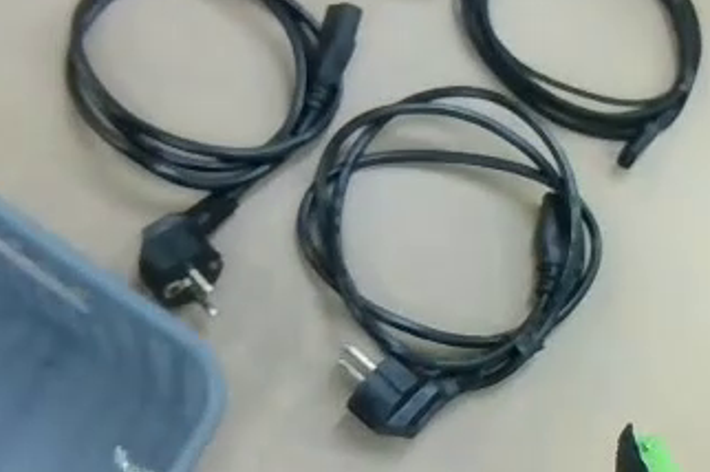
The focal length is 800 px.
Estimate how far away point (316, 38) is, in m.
0.442
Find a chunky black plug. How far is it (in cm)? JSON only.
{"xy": [177, 267], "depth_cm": 36.2}
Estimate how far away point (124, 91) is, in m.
0.414
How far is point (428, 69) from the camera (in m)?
0.462
